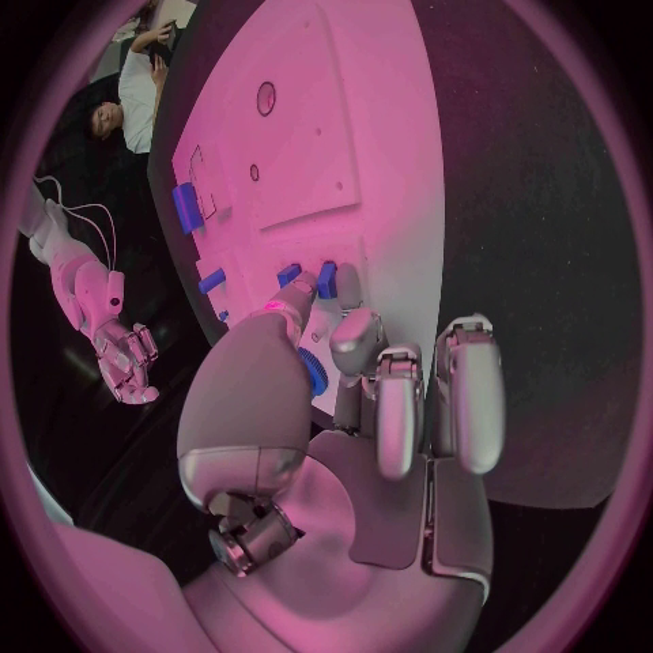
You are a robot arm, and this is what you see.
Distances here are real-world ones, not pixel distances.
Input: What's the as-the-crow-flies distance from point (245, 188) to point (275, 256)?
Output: ~6.1cm
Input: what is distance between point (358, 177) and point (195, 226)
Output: Best guess: 24.7cm.
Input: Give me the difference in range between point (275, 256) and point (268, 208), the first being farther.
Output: By about 2.7cm.
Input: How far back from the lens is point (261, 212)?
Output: I'd say 14.7cm.
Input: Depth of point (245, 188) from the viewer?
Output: I'd estimate 14.5cm.
